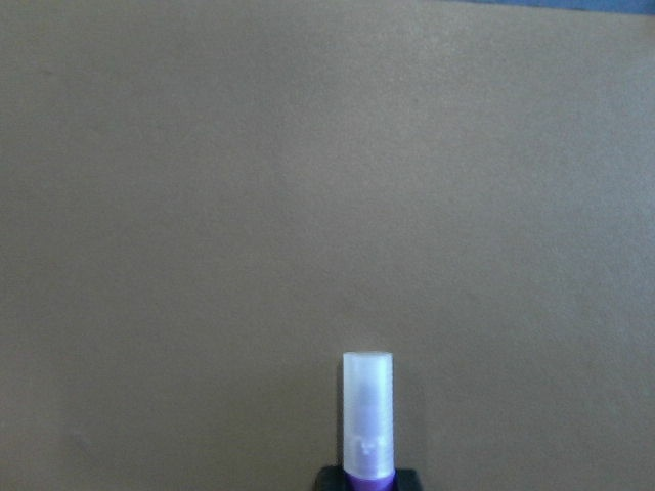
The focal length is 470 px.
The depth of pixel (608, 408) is 158 millimeters.
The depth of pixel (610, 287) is 163 millimeters.
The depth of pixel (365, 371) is 145 millimeters.
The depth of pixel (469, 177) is 167 millimeters.
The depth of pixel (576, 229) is 166 millimeters.
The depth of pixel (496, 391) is 158 millimeters.
